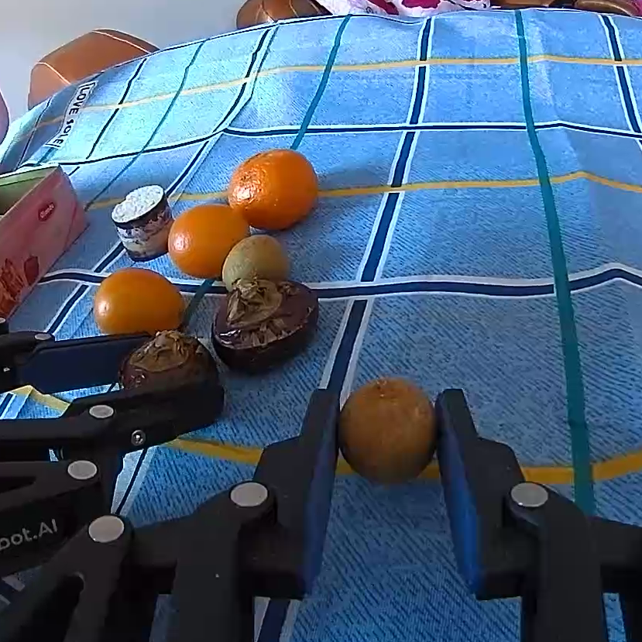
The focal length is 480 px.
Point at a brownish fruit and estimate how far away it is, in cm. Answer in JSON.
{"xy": [387, 423], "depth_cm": 10.6}
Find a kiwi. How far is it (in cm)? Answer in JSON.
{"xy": [259, 255], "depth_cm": 18.9}
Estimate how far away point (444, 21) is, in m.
0.358
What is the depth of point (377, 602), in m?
0.100
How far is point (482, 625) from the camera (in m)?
0.091
